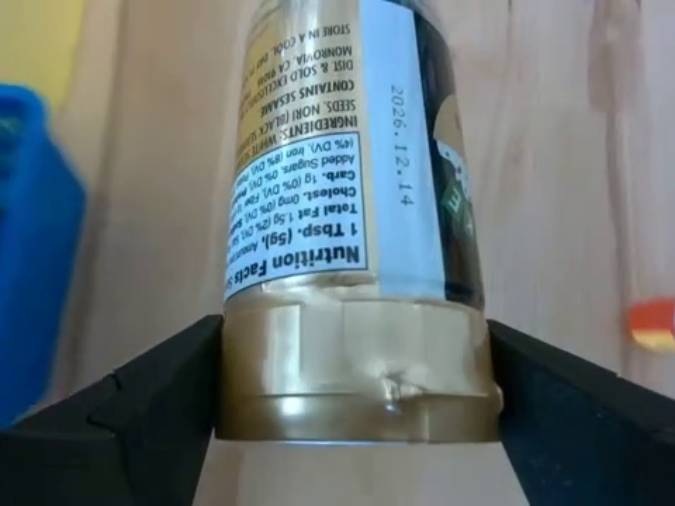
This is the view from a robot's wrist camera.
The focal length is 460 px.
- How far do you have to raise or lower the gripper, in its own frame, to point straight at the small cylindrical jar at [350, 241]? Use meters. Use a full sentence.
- In the eye-in-hand camera, the up/down gap between the gripper's aim and the small cylindrical jar at [350, 241] is 0.030 m up.
